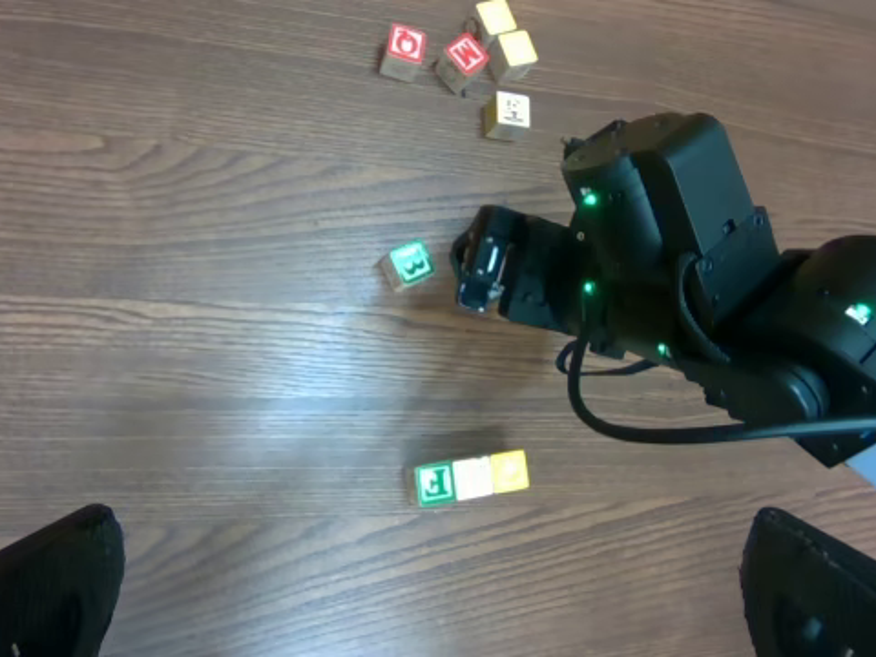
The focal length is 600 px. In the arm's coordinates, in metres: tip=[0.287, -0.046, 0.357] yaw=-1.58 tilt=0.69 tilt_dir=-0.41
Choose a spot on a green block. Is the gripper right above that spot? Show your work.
Green block: pixel (431, 475)
Going straight down, the gripper lands at: (270, 452)
Gap right in the picture ≈ 0.116 m
Gap up in the picture ≈ -0.016 m
Picture right, in the arm's axes = (cos(yaw), sin(yaw)) = (cos(-1.58), sin(-1.58)) = (-0.009, -1.000)
Picture up, in the arm's axes = (-sin(yaw), cos(yaw)) = (1.000, -0.009)
Move = gap right · picture right + gap up · picture up = 0.116 · (-0.009, -1.000) + (-0.016) · (1.000, -0.009) = (-0.017, -0.116) m
Target = tip + move = (0.287, -0.046) + (-0.017, -0.116) = (0.270, -0.162) m
Distance to move = √((-0.017)² + (-0.116)²) = 0.117 m
Lined up (within 0.02 m)? 0.117 ≥ 0.02, so no
